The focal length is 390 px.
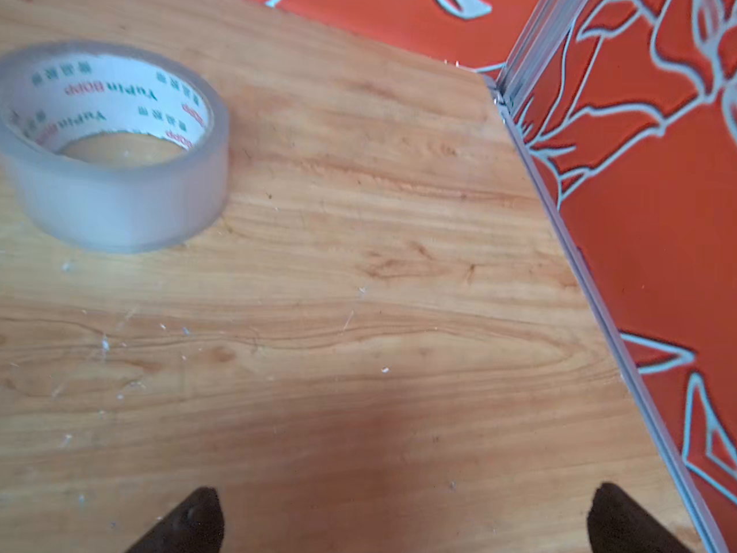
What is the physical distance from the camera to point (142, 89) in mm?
235

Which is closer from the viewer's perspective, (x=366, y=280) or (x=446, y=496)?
(x=446, y=496)

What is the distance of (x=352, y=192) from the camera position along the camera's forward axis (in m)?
0.288

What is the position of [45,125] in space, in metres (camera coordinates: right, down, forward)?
(-0.162, -0.071, 0.216)

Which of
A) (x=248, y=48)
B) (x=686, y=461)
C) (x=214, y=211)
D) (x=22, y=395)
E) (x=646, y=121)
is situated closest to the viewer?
(x=22, y=395)

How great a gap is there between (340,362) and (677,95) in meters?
0.326

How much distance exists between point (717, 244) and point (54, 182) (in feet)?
1.273

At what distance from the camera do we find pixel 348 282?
0.241 meters

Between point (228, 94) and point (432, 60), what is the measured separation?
0.269 m

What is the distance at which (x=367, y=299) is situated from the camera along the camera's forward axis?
238mm

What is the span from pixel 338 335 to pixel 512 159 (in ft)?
0.949

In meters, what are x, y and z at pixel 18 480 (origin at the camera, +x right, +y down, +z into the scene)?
(-0.124, 0.069, 0.151)

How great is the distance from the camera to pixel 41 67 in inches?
8.09

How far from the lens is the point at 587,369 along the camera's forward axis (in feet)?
0.857

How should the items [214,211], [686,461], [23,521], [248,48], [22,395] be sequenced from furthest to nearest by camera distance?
[248,48], [686,461], [214,211], [22,395], [23,521]

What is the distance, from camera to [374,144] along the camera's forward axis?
332 millimetres

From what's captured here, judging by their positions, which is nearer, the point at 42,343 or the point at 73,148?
the point at 42,343

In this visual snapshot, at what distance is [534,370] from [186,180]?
0.746ft

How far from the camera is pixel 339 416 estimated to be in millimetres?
193

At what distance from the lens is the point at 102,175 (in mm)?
179

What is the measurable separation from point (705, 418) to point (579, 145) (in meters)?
0.256

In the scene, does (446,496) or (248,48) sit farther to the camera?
(248,48)

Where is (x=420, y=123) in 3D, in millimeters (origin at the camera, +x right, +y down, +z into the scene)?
(53, -139, 376)
